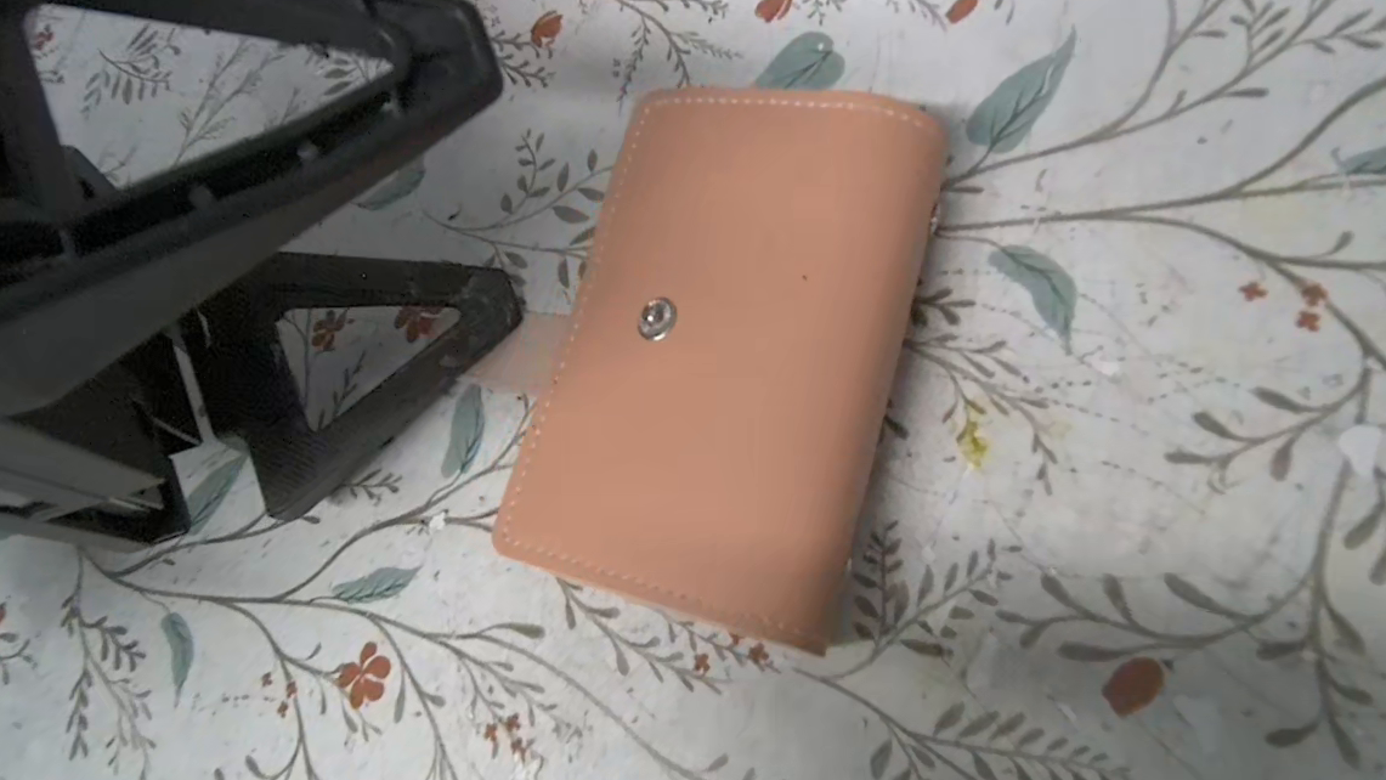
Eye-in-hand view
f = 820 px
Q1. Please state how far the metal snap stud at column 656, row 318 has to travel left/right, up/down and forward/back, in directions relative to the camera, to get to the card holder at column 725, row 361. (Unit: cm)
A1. 1.4 cm right, 0.9 cm down and 0.7 cm back

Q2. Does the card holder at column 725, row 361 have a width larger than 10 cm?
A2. No

